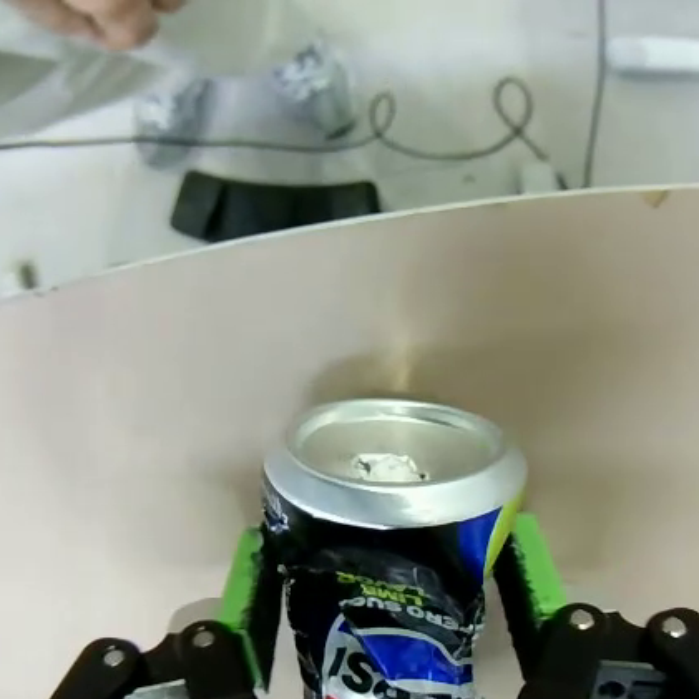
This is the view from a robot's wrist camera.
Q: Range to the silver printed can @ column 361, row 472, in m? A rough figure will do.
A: about 0.11 meters
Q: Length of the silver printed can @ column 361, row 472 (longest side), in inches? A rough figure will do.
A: about 2 inches
